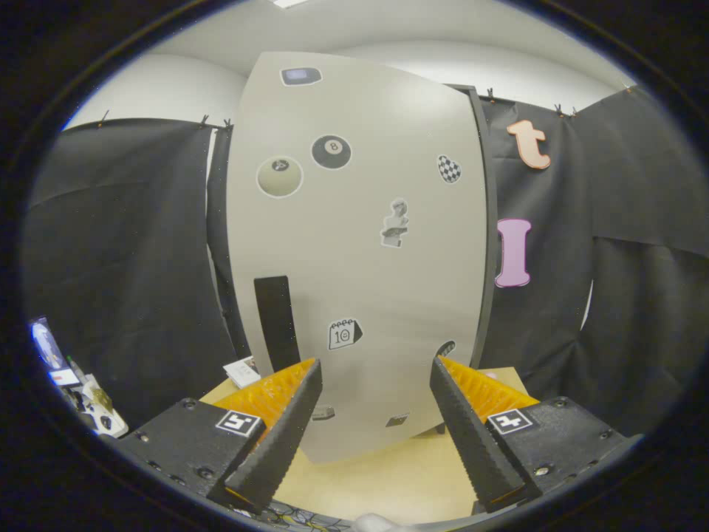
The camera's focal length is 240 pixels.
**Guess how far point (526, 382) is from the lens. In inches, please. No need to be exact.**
39

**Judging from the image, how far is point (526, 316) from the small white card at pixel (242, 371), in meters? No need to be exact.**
1.30

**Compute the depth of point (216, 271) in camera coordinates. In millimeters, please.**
1346

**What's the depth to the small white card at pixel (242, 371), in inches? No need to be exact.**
31

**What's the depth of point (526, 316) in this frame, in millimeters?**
945

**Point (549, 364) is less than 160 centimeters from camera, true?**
Yes.

